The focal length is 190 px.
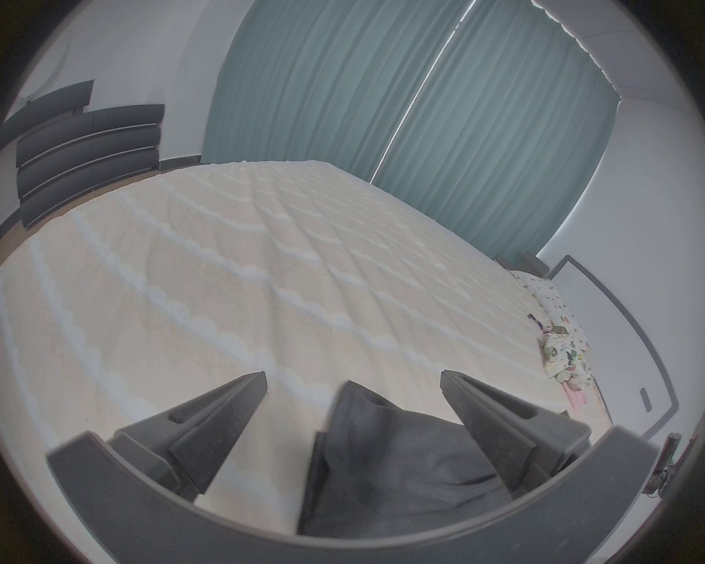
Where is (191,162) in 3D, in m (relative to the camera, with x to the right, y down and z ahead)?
(-1.536, -1.149, 1.296)

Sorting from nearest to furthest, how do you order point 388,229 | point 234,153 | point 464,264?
point 388,229, point 464,264, point 234,153

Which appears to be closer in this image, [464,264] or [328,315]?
[328,315]

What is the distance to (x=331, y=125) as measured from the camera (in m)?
1.214

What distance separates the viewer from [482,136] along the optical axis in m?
1.010

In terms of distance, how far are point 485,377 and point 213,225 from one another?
43.9 cm

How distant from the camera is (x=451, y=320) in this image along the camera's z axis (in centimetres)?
29.4

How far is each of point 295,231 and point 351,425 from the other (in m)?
0.258

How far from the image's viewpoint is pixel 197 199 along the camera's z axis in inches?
9.54

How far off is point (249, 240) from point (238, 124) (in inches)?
75.78

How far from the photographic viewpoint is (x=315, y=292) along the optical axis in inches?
8.11

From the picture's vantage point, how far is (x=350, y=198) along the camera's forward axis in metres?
0.575

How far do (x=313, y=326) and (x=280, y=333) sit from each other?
33 mm

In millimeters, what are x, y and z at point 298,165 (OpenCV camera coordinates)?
(-212, -466, 677)

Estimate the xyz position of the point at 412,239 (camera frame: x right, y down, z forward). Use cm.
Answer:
(17.5, -12.1, 52.3)

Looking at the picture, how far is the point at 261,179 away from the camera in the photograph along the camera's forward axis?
15.94 inches

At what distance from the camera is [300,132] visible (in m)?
1.277

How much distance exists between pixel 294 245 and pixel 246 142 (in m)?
1.855

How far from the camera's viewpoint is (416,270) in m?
0.377

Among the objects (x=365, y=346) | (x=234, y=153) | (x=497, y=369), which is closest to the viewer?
(x=365, y=346)

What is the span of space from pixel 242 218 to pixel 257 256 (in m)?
0.096

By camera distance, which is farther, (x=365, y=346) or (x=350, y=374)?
(x=365, y=346)

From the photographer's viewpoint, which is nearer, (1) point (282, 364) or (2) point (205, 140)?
(1) point (282, 364)
